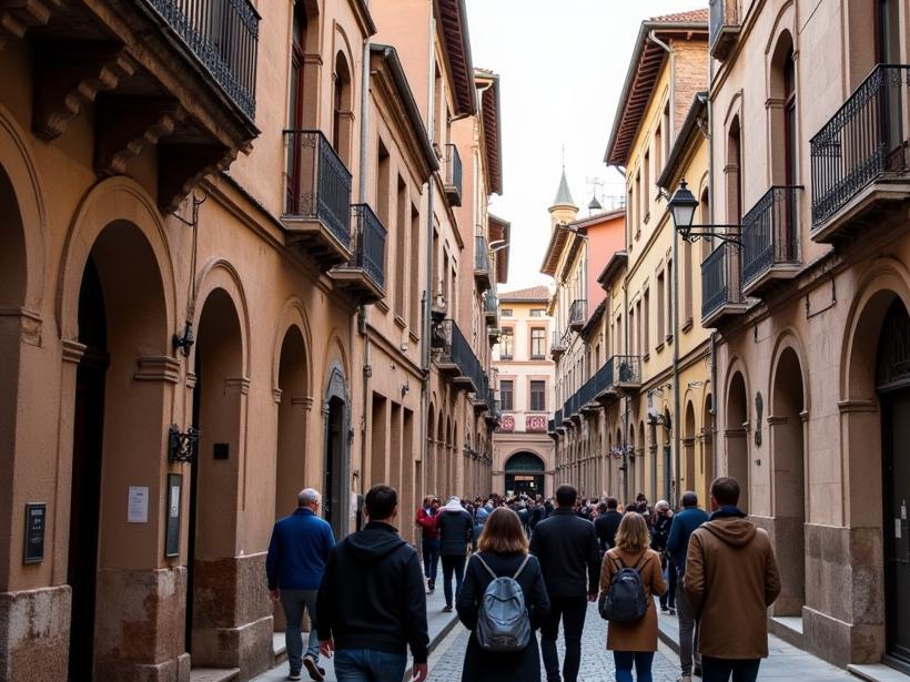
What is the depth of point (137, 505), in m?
9.45
